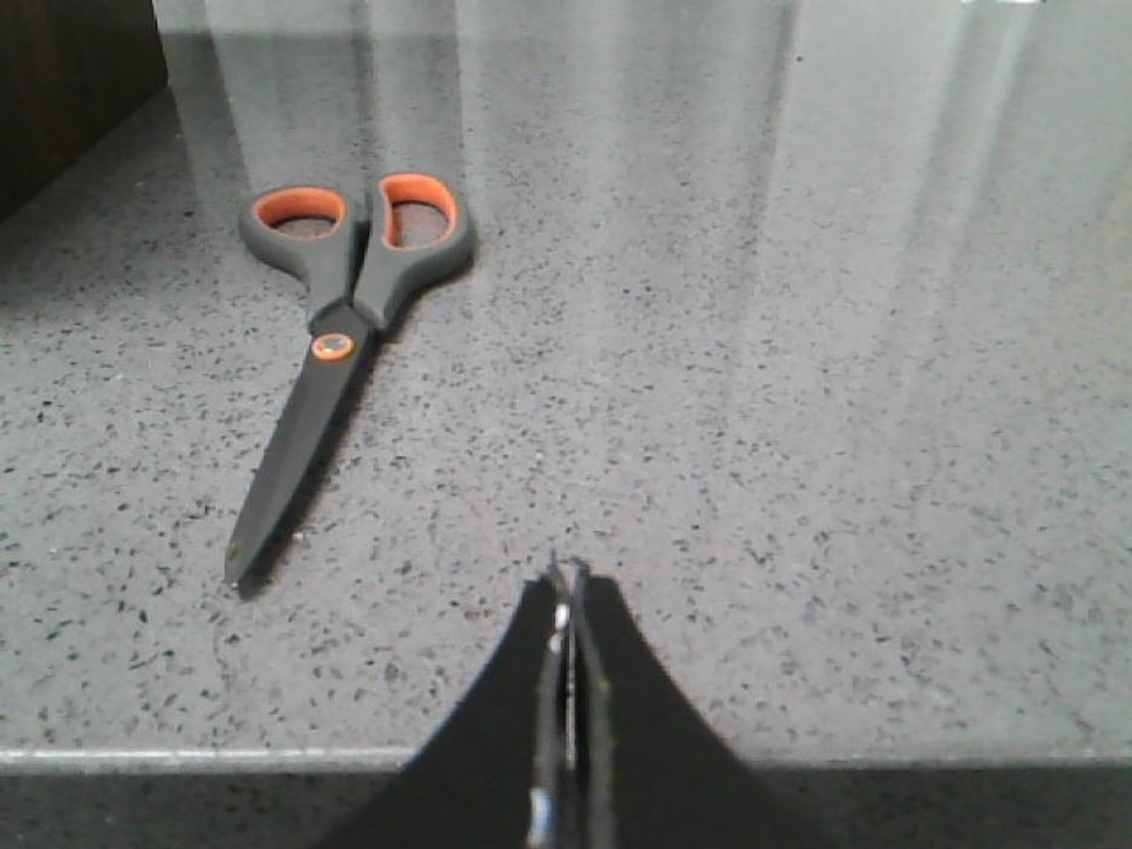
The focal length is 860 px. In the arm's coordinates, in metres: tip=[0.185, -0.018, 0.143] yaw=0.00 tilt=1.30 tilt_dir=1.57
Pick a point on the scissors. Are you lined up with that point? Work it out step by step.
Scissors: pixel (338, 338)
Going straight down, the gripper lands at: (582, 744)
Gap right in the image ≈ -0.053 m
Gap up in the image ≈ 0.098 m
Image right, in the arm's axes = (cos(yaw), sin(yaw)) = (cos(0.00), sin(0.00)) = (1.000, 0.000)
Image up, in the arm's axes = (-sin(yaw), cos(yaw)) = (0.000, 1.000)
Move = gap right × image right + gap up × image up = -0.053 × (1.000, 0.000) + 0.098 × (0.000, 1.000) = (-0.053, 0.098) m
New position = tip + move = (0.185, -0.018) + (-0.053, 0.098) = (0.132, 0.080) m
Distance to move = √((-0.053)² + 0.098²) = 0.111 m
Lined up (within 0.02 m)? 0.111 ≥ 0.02, so no
